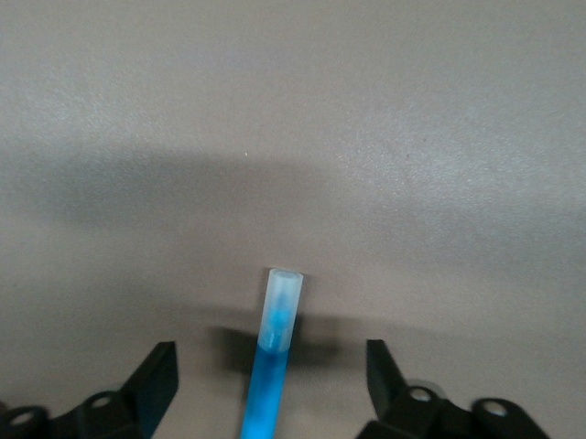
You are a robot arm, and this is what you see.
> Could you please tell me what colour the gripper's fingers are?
The gripper's fingers are black.
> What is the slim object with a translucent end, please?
It looks like a capped marker or pen.
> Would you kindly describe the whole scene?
A slim blue object with a translucent, cap-like end lies on a plain greyish surface, between the two black fingers of a gripper. Soft shadows and faint patches of reflected light fall across the surface, which is otherwise mostly empty.
